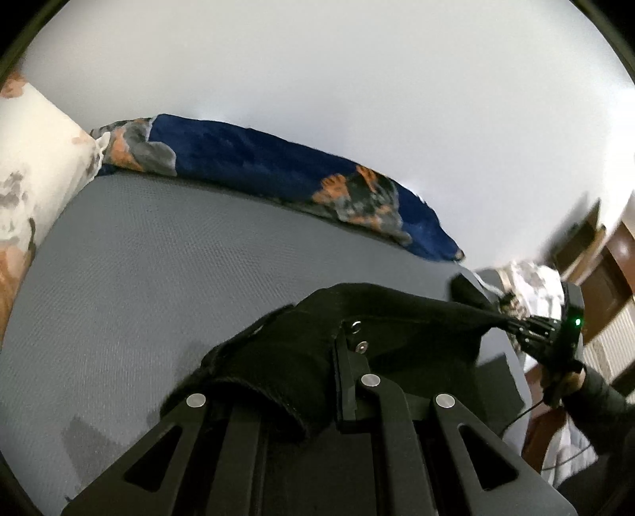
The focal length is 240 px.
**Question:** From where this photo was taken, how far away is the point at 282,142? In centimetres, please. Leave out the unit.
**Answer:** 38.3

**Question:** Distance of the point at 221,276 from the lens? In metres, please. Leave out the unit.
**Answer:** 0.286

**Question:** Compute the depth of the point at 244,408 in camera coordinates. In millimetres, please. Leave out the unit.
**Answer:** 61

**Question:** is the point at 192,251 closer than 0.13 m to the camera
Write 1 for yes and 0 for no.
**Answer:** 0

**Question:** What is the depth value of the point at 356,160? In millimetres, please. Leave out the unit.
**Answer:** 511

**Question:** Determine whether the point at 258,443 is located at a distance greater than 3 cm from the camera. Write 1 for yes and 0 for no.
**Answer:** 1

